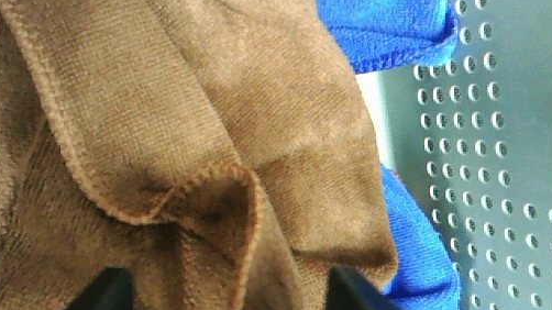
Query: Where should a robot be, left or right of the perforated grey basket at (x=506, y=168), to push it away from the side edge of the picture it's nearest?
Result: right
Query: Would panning the wrist camera slightly left bring the towel at (x=155, y=112) nearer the image centre?
Result: yes
